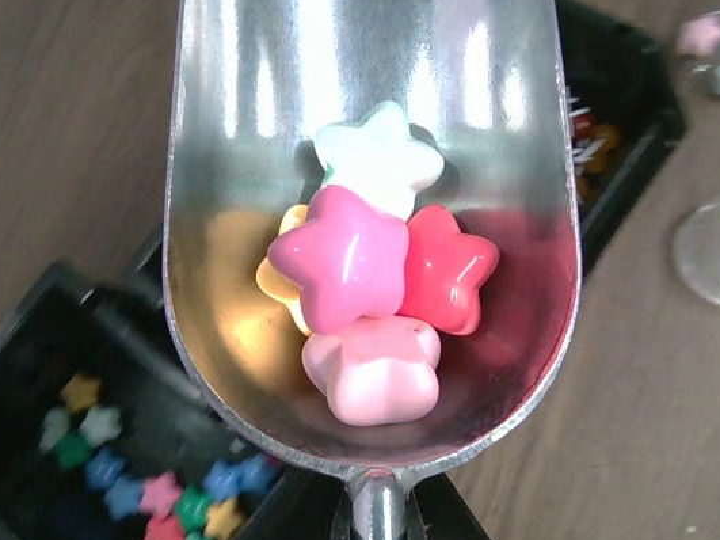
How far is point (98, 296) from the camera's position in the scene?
10.70 inches

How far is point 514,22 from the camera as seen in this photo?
88mm

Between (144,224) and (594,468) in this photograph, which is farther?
(144,224)

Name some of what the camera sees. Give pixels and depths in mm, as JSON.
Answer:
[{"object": "silver scoop", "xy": [248, 155], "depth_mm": 101}]

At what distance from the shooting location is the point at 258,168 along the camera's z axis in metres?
0.103

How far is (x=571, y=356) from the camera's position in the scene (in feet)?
0.984

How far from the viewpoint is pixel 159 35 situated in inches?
15.65

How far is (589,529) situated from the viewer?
27.9cm

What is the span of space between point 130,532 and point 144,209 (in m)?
0.203

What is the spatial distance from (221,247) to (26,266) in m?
0.348

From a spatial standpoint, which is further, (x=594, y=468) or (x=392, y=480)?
(x=594, y=468)

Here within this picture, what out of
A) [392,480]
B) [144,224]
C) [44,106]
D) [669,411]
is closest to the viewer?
[392,480]

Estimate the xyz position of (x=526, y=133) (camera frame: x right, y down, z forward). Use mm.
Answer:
(27, -22, 86)

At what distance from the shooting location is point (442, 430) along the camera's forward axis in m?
0.077

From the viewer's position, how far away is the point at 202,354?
0.080 m

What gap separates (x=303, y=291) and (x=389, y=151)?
0.096ft

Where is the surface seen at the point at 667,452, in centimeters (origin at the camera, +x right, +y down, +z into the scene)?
(16.8, 9.9, 28.0)

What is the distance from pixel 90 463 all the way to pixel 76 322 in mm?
88
